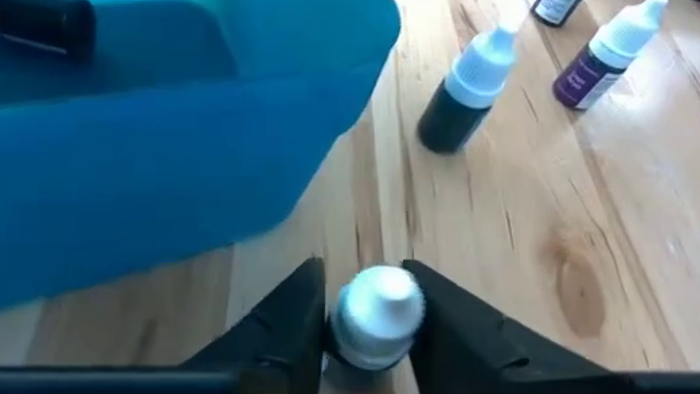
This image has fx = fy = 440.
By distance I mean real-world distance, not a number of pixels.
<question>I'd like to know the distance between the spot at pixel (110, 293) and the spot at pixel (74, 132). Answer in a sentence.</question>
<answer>The estimated distance from the spot at pixel (74, 132) to the spot at pixel (110, 293) is 5.9 cm.</answer>
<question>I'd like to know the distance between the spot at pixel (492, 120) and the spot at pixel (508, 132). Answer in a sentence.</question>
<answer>The estimated distance from the spot at pixel (508, 132) to the spot at pixel (492, 120) is 0.8 cm.</answer>
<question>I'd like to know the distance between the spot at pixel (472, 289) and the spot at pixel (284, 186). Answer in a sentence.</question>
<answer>The estimated distance from the spot at pixel (284, 186) to the spot at pixel (472, 289) is 6.7 cm.</answer>
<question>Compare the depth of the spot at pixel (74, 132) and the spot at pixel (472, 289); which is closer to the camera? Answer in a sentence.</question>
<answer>When the spot at pixel (74, 132) and the spot at pixel (472, 289) are compared by distance to the camera, the closer is the spot at pixel (74, 132).</answer>
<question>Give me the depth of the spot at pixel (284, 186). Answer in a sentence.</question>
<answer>The spot at pixel (284, 186) lies at roughly 10.2 cm from the camera.</answer>
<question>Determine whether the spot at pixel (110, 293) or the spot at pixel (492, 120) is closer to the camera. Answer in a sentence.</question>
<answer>When the spot at pixel (110, 293) and the spot at pixel (492, 120) are compared by distance to the camera, the closer is the spot at pixel (110, 293).</answer>
